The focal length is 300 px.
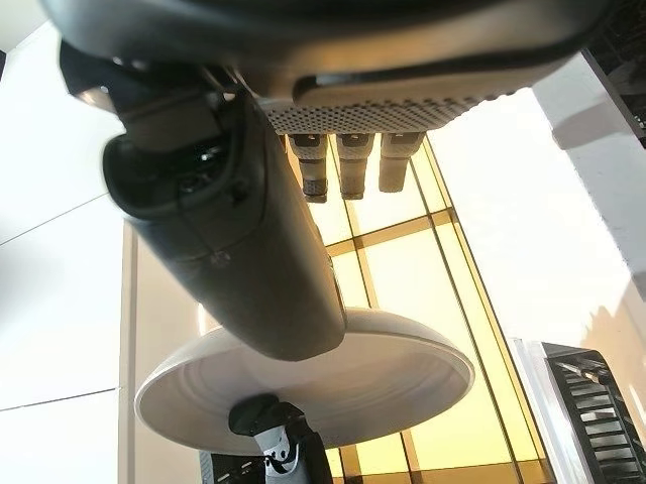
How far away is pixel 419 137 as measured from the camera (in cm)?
11.8

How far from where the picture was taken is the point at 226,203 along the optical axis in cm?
5.6

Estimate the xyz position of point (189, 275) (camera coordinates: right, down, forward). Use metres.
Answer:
(-0.029, 0.006, 0.067)

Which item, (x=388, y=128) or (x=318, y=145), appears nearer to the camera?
(x=388, y=128)

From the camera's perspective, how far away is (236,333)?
83mm

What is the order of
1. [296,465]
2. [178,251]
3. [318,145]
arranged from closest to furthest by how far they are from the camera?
[178,251] < [318,145] < [296,465]

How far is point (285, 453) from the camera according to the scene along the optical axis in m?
0.203

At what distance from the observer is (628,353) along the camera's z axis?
205 millimetres

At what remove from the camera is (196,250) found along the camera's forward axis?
0.061 meters

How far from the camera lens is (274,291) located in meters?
0.074

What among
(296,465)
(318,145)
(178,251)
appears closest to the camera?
(178,251)

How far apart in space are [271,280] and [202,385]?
177 mm

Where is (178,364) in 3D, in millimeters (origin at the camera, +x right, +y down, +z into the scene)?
(-79, 63, 167)

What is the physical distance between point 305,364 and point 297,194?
17.0 centimetres

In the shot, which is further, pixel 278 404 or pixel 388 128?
pixel 278 404

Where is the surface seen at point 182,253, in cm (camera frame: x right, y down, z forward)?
(-2.8, 0.1, 6.2)

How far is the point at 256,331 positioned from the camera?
0.081 meters

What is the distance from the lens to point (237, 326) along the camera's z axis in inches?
3.12

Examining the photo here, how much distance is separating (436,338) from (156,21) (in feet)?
0.561

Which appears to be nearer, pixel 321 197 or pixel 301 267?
pixel 301 267

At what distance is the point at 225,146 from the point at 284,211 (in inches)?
0.71

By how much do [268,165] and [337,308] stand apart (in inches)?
2.07
